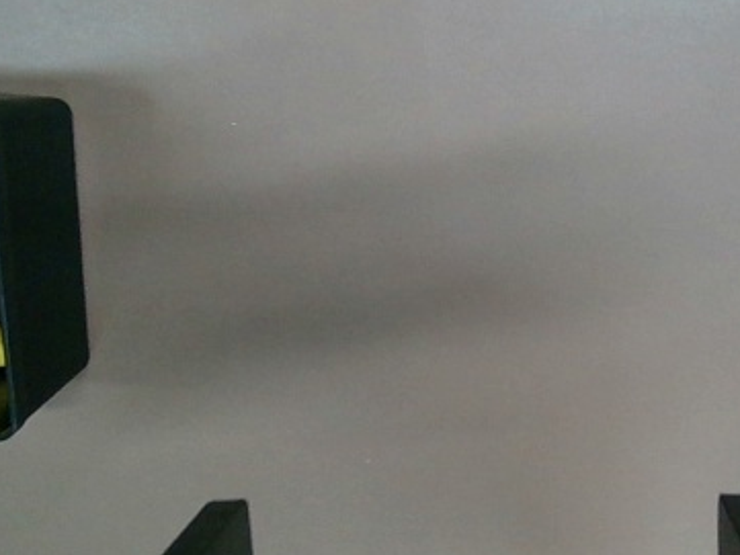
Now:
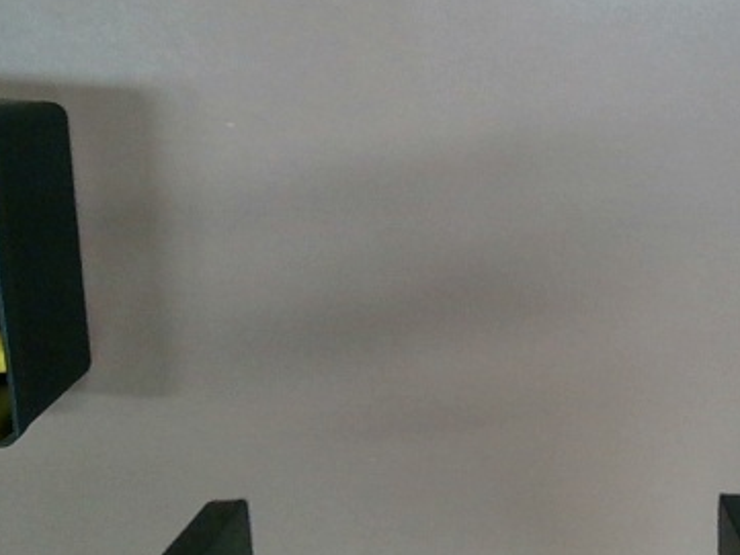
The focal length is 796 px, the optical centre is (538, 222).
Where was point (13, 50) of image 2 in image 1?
[19, 45]
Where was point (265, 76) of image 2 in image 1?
[270, 77]
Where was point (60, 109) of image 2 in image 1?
[65, 105]
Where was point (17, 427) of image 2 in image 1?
[15, 421]
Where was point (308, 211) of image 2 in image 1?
[310, 212]
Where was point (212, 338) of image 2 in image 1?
[211, 337]
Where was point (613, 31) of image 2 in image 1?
[617, 39]
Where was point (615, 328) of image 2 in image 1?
[614, 334]
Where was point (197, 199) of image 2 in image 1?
[200, 198]
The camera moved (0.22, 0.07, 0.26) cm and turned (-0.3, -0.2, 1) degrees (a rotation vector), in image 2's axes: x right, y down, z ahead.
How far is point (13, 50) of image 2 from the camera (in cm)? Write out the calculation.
In image 1: (19, 45)
Lens distortion: small
Without the rotation = (19, 45) rotated by (0.3, 0.2, -1) degrees = (19, 50)
Disparity in x = 19 - 13 = 6 px, too small to triangulate
Estimated depth: about 59.0 cm
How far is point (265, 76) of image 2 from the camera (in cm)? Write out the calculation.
In image 1: (270, 77)
Lens distortion: small
Without the rotation = (270, 77) rotated by (0.3, 0.2, -1) degrees = (270, 78)
Disparity in x = 270 - 265 = 5 px, too small to triangulate
Estimated depth: about 58.3 cm
